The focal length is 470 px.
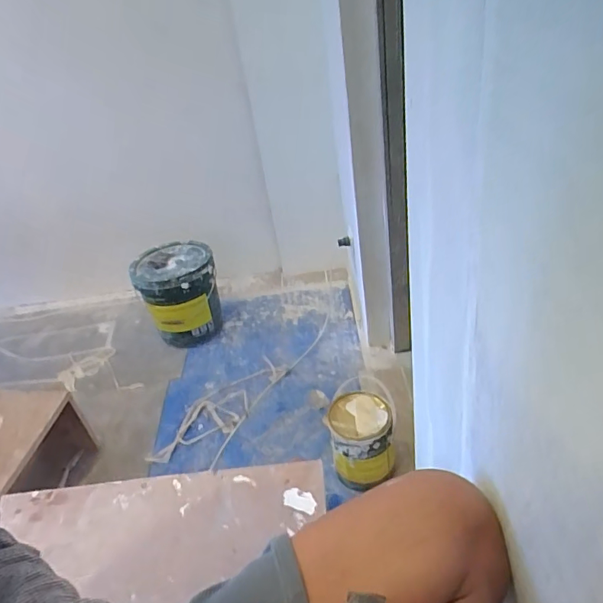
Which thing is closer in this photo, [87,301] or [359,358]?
[359,358]

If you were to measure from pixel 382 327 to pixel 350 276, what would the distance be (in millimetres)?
239

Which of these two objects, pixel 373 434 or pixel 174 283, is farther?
pixel 174 283

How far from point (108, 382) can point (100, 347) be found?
0.719 feet

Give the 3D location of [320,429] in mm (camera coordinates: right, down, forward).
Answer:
(57, 378, 1389)

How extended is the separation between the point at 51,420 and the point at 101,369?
451 mm

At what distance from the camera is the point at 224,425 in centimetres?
141.9

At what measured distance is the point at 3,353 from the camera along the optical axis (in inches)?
72.04

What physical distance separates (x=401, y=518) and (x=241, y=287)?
1.701 m

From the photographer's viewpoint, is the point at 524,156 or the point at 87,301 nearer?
the point at 524,156

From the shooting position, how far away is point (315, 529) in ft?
1.327

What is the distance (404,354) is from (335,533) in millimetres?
1198

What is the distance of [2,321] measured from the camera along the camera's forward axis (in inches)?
79.65

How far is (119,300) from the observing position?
2.016m

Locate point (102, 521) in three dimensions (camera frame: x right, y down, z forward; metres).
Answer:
(-0.247, 0.272, 0.583)

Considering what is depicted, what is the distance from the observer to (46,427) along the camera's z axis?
1204mm

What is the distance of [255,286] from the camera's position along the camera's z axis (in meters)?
2.048

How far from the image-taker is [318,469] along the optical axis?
58.7cm

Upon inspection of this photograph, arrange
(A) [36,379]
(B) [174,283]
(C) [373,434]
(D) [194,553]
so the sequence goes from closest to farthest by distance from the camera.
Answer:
(D) [194,553] < (C) [373,434] < (B) [174,283] < (A) [36,379]

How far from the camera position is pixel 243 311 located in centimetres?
186.5

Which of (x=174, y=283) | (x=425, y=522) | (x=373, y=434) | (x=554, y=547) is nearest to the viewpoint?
(x=554, y=547)

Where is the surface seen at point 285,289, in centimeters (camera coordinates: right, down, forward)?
(-6.9, -5.2, 200.2)

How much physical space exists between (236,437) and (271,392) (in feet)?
0.567
